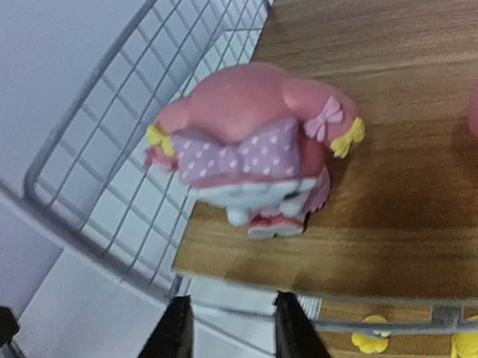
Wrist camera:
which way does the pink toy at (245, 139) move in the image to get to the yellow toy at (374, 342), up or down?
down
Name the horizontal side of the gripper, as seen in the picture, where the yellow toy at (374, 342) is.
right
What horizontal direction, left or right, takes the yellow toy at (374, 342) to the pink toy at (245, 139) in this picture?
left
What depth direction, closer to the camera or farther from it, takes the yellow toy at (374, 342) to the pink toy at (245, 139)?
closer
